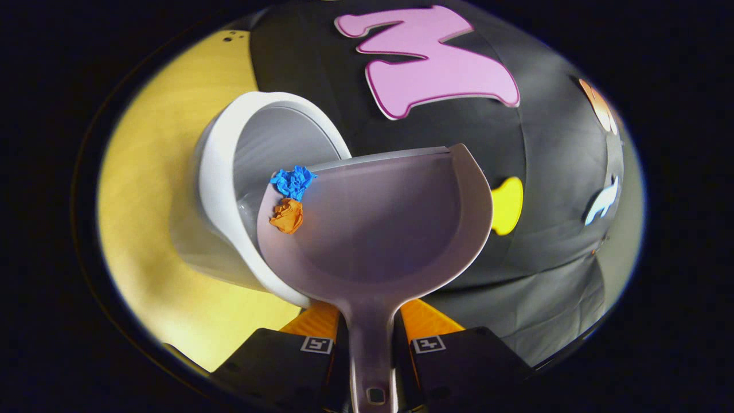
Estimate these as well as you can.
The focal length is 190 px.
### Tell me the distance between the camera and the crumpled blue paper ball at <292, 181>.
roughly 17.6cm

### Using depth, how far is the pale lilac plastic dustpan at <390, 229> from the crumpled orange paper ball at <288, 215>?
roughly 9.7cm

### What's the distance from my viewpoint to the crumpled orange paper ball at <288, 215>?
roughly 16.5cm

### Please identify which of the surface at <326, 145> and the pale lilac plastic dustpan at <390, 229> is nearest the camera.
the pale lilac plastic dustpan at <390, 229>

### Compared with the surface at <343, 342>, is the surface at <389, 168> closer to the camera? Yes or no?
no

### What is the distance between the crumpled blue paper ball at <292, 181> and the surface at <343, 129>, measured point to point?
roughly 24.1cm

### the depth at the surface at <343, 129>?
roughly 35.4cm

